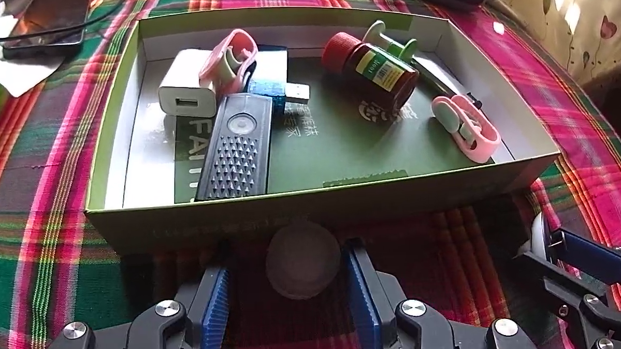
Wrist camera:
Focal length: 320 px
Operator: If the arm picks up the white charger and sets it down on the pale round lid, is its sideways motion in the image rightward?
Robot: yes
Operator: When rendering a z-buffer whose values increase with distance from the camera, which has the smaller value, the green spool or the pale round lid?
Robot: the pale round lid
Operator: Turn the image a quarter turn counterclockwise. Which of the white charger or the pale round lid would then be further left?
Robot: the white charger
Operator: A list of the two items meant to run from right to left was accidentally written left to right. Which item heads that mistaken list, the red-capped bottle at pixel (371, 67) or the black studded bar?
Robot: the black studded bar
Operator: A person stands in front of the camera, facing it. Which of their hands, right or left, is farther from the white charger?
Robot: left
